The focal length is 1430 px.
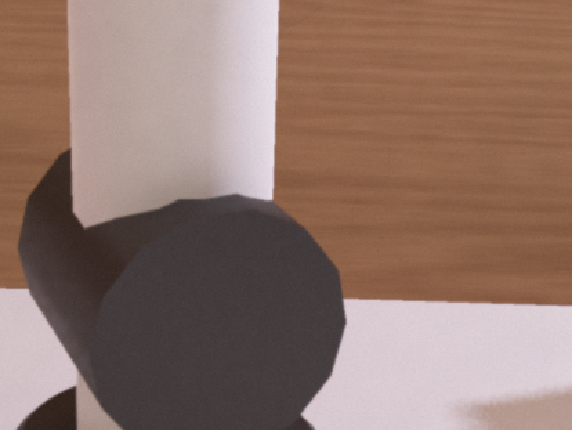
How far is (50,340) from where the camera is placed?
675 millimetres

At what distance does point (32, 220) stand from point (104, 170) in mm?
65

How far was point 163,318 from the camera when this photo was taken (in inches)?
17.72

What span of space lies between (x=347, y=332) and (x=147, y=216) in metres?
0.267

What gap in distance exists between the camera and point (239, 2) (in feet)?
1.449

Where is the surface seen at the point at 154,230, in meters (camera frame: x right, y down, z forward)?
(-0.041, 0.005, 0.445)

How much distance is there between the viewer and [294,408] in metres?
0.482

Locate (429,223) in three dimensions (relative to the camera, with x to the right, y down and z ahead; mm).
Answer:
(86, 5, 872)

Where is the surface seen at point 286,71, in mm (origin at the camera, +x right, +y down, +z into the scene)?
(0, -83, 834)

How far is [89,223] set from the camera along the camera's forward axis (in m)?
0.472

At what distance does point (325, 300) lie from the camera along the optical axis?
0.472m

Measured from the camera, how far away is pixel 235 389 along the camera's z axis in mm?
470

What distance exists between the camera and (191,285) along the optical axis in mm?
450

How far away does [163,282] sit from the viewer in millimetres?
446
